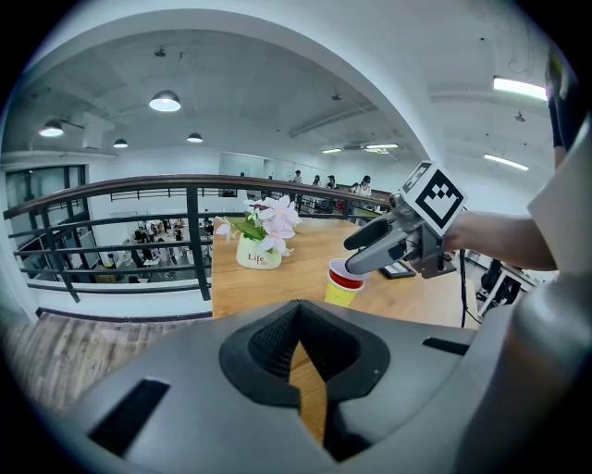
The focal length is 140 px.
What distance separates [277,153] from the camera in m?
5.475

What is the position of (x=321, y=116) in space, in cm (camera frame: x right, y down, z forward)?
(79.5, -386.5, 370.0)

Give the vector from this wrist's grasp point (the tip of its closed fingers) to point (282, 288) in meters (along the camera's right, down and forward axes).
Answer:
(-0.041, 0.069, 0.194)

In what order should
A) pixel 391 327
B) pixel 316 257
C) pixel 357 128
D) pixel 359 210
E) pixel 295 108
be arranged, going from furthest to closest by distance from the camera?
1. pixel 357 128
2. pixel 295 108
3. pixel 359 210
4. pixel 316 257
5. pixel 391 327

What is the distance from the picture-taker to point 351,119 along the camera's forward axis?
3.530 m

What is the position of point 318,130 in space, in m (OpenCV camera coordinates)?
(0.859, -4.119, 4.751)

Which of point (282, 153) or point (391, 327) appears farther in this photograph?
point (282, 153)

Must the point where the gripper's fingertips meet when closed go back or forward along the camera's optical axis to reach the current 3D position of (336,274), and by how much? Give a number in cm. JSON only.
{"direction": "forward", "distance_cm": 12.9}

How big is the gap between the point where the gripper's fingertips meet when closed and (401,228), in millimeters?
154

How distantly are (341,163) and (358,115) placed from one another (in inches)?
108.51

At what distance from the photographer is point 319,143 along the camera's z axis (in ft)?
18.482

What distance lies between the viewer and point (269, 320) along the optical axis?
7.6cm

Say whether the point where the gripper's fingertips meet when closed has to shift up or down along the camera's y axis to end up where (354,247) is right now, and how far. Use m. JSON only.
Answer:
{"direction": "up", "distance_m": 0.028}

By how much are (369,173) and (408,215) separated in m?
6.398

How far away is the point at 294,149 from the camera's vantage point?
5685 mm

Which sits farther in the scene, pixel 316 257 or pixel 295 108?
pixel 295 108

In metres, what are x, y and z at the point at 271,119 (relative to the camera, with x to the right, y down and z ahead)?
(-0.937, -4.236, 4.241)

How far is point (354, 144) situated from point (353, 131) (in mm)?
741

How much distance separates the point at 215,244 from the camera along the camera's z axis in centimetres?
42.4

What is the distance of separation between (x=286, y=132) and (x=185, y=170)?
4393 millimetres

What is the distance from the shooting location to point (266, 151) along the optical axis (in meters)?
5.289

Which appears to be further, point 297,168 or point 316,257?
point 297,168

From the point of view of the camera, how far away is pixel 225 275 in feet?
1.003

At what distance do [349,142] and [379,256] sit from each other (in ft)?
21.346

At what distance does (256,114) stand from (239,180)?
5063 mm

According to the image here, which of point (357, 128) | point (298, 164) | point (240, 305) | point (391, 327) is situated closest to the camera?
point (391, 327)

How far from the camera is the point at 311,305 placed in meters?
0.097
